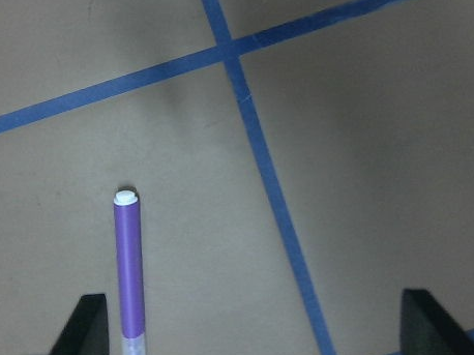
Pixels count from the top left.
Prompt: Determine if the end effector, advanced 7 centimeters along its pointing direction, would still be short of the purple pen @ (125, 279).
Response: yes

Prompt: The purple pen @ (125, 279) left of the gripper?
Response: yes

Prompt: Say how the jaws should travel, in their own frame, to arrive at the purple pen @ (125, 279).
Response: 7.0 centimeters left, 5.5 centimeters down, 14.2 centimeters forward

